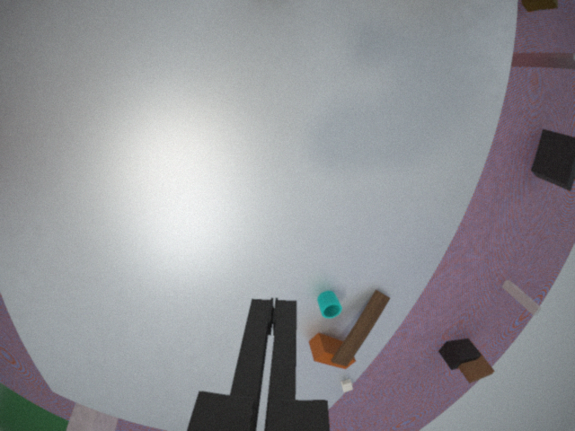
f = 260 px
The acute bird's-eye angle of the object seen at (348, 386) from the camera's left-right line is 75 degrees.
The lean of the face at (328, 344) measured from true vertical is 0 degrees.
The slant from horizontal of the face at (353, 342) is 21 degrees.
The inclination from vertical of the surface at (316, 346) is 0 degrees.
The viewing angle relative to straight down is 24 degrees.
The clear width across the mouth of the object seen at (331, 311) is 3.0 centimeters.
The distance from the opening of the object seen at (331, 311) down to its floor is 3.3 centimeters.
